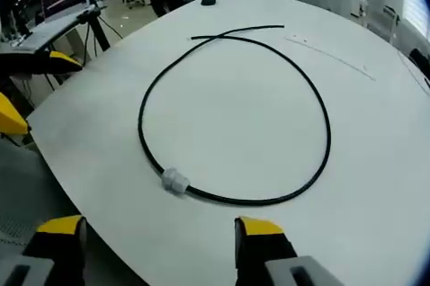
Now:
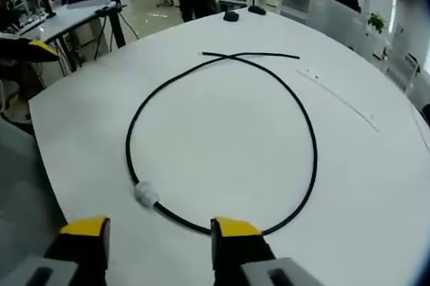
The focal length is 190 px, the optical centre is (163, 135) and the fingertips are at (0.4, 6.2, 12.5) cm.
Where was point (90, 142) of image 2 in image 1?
[101, 144]
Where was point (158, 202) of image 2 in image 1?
[190, 185]
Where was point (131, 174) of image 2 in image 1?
[154, 164]
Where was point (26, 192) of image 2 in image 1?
[44, 212]
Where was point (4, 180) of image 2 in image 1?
[18, 203]
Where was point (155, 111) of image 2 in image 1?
[160, 100]
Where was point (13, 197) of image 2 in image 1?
[27, 222]
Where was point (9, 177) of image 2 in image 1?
[21, 201]
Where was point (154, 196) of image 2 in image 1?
[184, 181]
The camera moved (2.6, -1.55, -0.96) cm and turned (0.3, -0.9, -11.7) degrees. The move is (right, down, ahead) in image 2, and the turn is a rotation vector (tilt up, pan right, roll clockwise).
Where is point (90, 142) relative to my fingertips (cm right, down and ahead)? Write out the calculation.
Match in image 1: (101, 144)
Lens distortion: too large to triangulate
Depth by eye ≈ 30.3 cm
Right of the camera ≈ -12.2 cm
Down from the camera ≈ 1.2 cm
Offset = (right, down, depth) − fingertips = (-12.2, 1.2, 30.3) − (0.4, 6.2, 12.5) = (-12.6, -5.0, 17.8) cm
If I closed now, would that point be between the fingertips? no
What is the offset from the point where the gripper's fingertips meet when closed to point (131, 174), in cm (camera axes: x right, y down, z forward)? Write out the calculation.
Match in image 1: (154, 164)
Lens distortion: small
Corrected for the turn = (154, 164) rotated by (-0.3, 0.9, 11.7) degrees = (151, 163)
Parallax in x = 151 − 131 = 20 px
Pixels from centre = 151 − 163 = -12 px
Depth = (focal length × move right − pixels from centre × move ahead) ÷ parallax = (190 × 2.6 − (-12) × (-0.96)) ÷ 20 = (494 − 11.52) ÷ 20 = 482.48 ÷ 20 = 24.1 cm
Right of the camera = (x − centre x) × depth ÷ focal length = (131 − 163) × 24.1 ÷ 190 = -4.1 cm
Down from the camera = (y − centre y) × depth ÷ focal length = (174 − 135) × 24.1 ÷ 190 = 4.9 cm
Offset = (right, down, depth) − fingertips = (-4.1, 4.9, 24.1) − (0.4, 6.2, 12.5) = (-4.5, -1.3, 11.6) cm
If I closed now, would that point be between the fingertips? no
